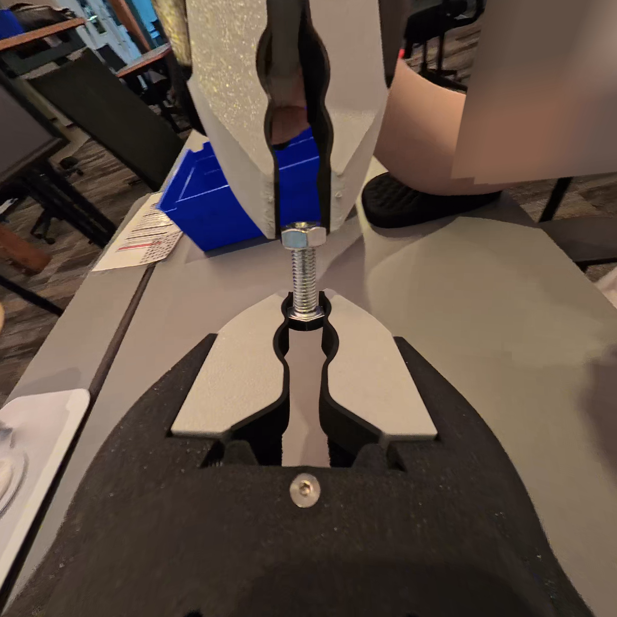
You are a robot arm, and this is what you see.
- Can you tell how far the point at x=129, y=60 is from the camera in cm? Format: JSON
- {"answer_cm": 477.7}
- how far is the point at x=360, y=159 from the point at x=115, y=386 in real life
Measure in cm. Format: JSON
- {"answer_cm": 40.1}
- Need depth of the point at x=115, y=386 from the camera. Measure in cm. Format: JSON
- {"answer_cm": 34.2}
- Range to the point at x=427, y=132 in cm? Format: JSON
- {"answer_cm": 25.6}
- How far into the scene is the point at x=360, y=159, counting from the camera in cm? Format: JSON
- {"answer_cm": 9.4}
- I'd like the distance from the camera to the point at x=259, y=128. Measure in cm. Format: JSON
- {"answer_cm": 8.6}
